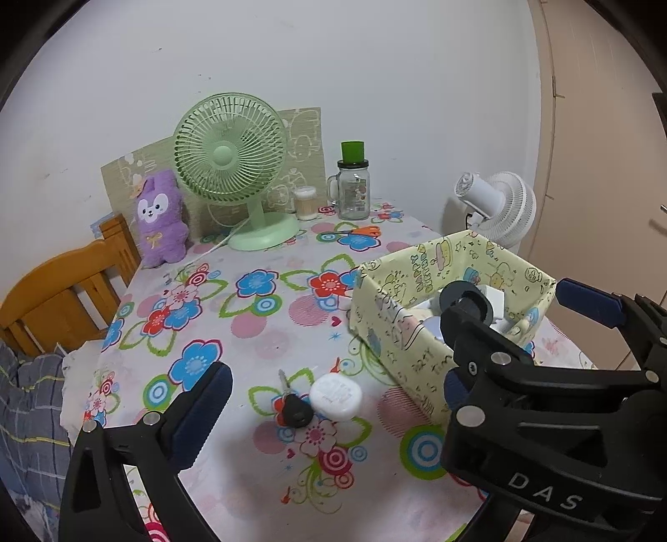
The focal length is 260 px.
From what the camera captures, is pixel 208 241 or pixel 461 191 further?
pixel 461 191

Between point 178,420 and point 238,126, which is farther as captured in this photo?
point 238,126

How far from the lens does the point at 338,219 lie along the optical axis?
0.605 m

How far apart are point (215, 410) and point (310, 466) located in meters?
0.152

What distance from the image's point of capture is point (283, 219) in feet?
1.898

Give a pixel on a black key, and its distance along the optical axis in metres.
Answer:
[294, 408], 0.237 metres

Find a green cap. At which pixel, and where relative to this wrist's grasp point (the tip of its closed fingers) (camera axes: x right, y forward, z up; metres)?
(353, 151), offset (0.038, 0.373, 0.342)

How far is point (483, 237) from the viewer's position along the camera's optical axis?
30.1 centimetres

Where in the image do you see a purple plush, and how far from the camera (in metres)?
(160,217), 0.456 metres

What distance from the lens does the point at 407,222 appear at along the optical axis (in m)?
0.579

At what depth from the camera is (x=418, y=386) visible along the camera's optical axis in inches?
8.28

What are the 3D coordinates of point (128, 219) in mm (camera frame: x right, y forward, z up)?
(-547, 491, 192)

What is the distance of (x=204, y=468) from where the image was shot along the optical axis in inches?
7.16

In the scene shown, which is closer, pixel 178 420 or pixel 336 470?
pixel 178 420

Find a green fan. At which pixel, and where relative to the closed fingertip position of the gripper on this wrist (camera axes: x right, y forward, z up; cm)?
(233, 166), offset (-17.1, 23.7, 24.3)

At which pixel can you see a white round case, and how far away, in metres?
[335,394], 0.232 metres

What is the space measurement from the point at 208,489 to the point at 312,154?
698 mm

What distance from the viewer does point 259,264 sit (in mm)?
465

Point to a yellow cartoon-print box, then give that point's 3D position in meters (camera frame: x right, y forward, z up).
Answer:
[396, 329], at (0.051, 0.213, -0.032)

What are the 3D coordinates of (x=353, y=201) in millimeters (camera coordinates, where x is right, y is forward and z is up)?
(40, 566, 208)

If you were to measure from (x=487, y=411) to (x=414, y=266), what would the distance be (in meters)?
0.249

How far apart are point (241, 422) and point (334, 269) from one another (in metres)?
0.285

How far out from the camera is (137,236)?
0.525 m
